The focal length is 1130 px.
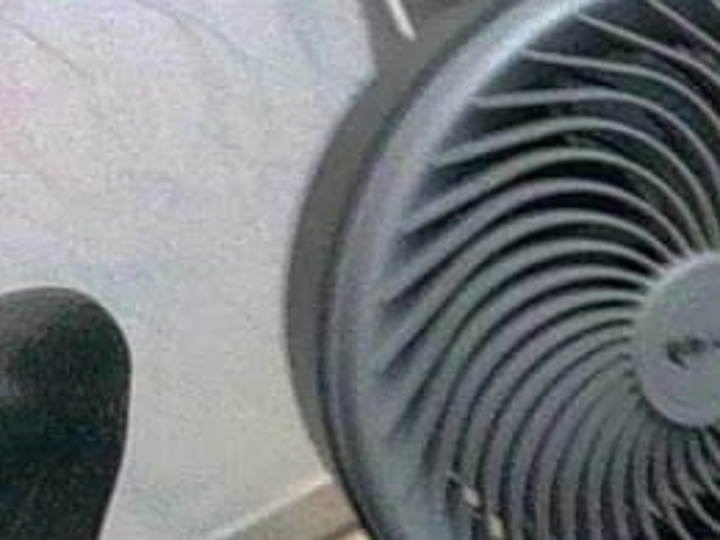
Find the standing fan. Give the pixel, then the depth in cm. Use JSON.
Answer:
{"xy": [652, 325], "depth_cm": 37.0}

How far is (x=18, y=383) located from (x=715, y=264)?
0.328 meters

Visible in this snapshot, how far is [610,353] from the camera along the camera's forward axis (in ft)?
1.213

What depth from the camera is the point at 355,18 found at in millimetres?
1121

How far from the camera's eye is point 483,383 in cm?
36.2

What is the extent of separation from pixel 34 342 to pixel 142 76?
3.328ft

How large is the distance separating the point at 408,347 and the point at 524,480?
0.064 meters

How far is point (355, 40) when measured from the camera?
1128 mm

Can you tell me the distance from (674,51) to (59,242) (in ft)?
2.693

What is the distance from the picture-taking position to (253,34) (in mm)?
1092

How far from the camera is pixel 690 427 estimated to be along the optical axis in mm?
384

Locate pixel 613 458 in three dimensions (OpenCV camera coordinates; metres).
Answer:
(0.088, 0.065, 0.383)

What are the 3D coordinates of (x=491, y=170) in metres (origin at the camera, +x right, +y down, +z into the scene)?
(0.041, -0.031, 0.348)

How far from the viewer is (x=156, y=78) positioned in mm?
1072

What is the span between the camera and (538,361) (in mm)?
365
